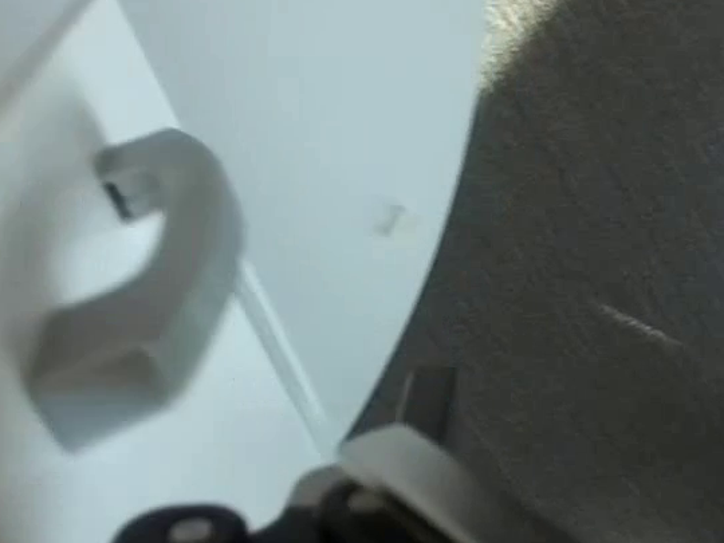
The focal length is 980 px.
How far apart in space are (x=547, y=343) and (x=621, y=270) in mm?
150

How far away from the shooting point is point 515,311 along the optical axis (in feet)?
4.46

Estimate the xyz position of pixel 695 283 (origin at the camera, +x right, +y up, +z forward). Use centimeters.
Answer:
(48.6, -1.8, 138.5)

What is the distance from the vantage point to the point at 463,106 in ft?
1.56

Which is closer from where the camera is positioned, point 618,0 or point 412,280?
point 412,280

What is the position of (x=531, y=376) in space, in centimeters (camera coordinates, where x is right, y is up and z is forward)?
(24.5, -15.2, 140.5)

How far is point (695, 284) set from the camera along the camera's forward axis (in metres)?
1.39

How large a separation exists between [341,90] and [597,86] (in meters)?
0.87

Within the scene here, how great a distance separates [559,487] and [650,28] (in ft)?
2.30

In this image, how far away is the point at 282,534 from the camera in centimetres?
11.3

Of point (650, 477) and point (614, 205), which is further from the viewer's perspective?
point (650, 477)

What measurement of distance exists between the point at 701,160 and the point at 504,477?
1.812ft

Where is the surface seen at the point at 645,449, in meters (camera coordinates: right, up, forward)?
(0.440, -0.280, 1.486)

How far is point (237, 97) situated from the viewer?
43.9 centimetres

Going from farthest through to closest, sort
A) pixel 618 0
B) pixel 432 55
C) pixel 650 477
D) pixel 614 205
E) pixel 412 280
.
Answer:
pixel 650 477 > pixel 614 205 > pixel 618 0 > pixel 412 280 > pixel 432 55

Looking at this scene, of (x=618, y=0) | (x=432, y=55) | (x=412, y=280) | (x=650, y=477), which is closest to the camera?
(x=432, y=55)

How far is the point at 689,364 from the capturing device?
1.44 meters

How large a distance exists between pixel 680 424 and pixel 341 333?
1116 millimetres

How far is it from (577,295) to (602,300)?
42 mm

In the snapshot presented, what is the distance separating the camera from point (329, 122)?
0.46 metres

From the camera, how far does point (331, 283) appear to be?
492mm

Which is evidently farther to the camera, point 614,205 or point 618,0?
point 614,205

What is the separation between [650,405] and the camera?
4.776ft
